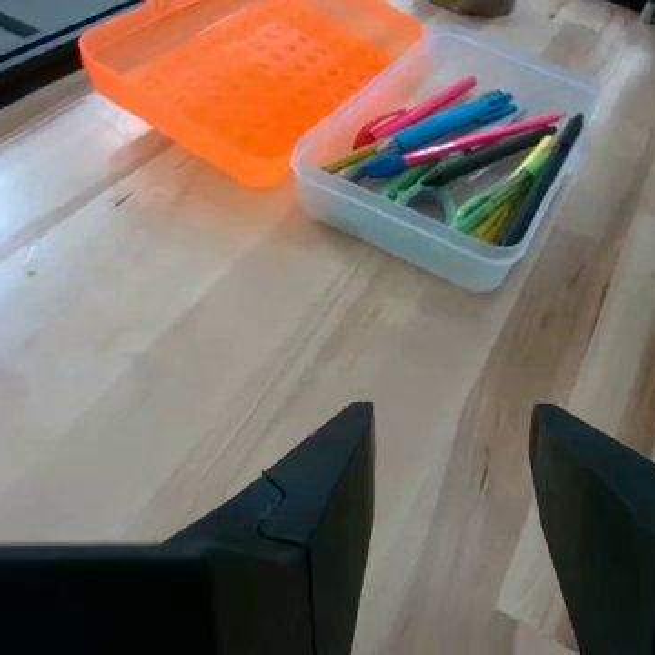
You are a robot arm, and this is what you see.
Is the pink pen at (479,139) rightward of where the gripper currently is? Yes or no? Yes.
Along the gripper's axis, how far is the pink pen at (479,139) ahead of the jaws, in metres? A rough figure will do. Approx. 0.30 metres.
